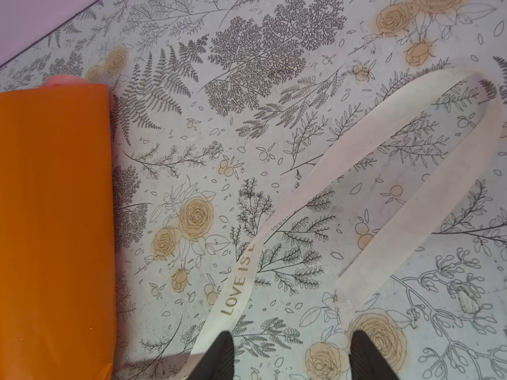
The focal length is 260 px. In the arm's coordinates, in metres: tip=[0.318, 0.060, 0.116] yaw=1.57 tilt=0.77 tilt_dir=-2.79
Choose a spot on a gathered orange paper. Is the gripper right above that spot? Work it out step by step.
Gathered orange paper: pixel (28, 139)
Where the gripper would land: (334, 307)
Gap right in the picture ≈ -0.248 m
Gap up in the picture ≈ 0.130 m
Picture right, in the arm's axes = (cos(yaw), sin(yaw)) = (cos(1.57), sin(1.57)) = (0.001, 1.000)
Picture up, in the arm's axes = (-sin(yaw), cos(yaw)) = (-1.000, 0.001)
Move = gap right * picture right + gap up * picture up = -0.248 * (0.001, 1.000) + 0.130 * (-1.000, 0.001) = (-0.130, -0.248) m
Target = tip + move = (0.318, 0.060) + (-0.130, -0.248) = (0.188, -0.188) m
Distance to move = sqrt((-0.130)^2 + (-0.248)^2) = 0.280 m
Lined up (within 0.02 m)? 0.280 >= 0.02, so no
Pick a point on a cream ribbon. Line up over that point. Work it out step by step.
Cream ribbon: pixel (416, 220)
Where the gripper would land: (334, 307)
Gap right in the picture ≈ 0.062 m
Gap up in the picture ≈ 0.058 m
Picture right, in the arm's axes = (cos(yaw), sin(yaw)) = (cos(1.57), sin(1.57)) = (0.001, 1.000)
Picture up, in the arm's axes = (-sin(yaw), cos(yaw)) = (-1.000, 0.001)
Move = gap right * picture right + gap up * picture up = 0.062 * (0.001, 1.000) + 0.058 * (-1.000, 0.001) = (-0.058, 0.062) m
Target = tip + move = (0.318, 0.060) + (-0.058, 0.062) = (0.260, 0.122) m
Distance to move = sqrt((-0.058)^2 + 0.062^2) = 0.085 m
Lined up before moving (within 0.02 m)? 0.085 >= 0.02, so no
